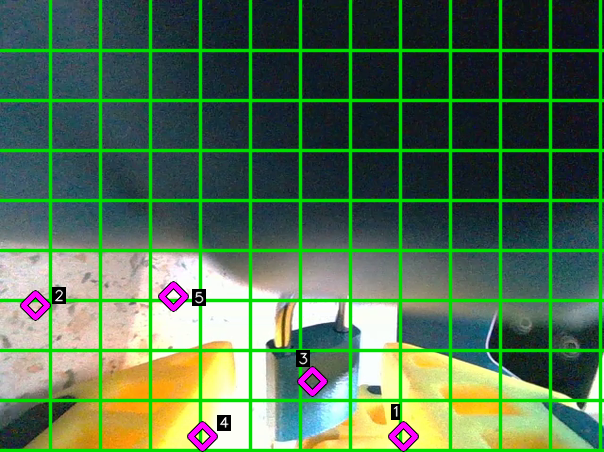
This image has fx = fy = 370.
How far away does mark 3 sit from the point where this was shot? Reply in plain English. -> The camera is 8.6 cm from mark 3.
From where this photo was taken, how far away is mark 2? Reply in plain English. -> It's roughly 6.6 cm from the lens.
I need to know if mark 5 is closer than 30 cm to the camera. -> Yep.
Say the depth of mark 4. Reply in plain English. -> 6.8 cm from the camera.
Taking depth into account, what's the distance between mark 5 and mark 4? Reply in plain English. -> 4.2 cm or so.
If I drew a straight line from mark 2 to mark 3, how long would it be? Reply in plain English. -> Somewhere around 5.9 cm.
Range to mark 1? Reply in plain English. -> Around 7.4 cm.
